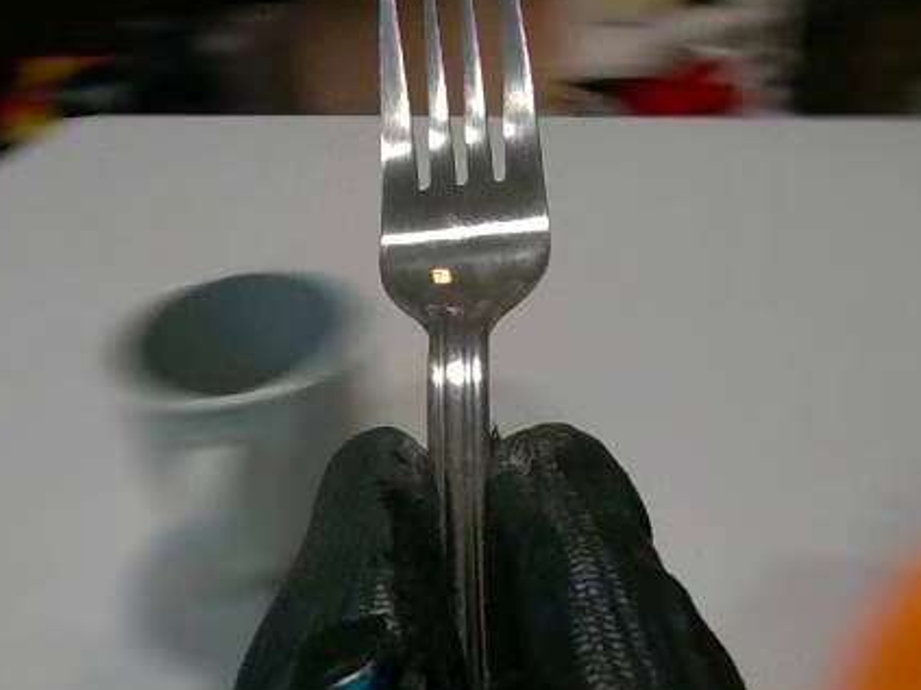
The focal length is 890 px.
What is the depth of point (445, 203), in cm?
11.9
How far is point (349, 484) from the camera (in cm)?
8.5
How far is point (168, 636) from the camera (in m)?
0.277
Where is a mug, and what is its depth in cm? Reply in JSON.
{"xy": [247, 403], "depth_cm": 24.0}
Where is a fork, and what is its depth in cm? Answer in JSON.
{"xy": [464, 220], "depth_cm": 11.8}
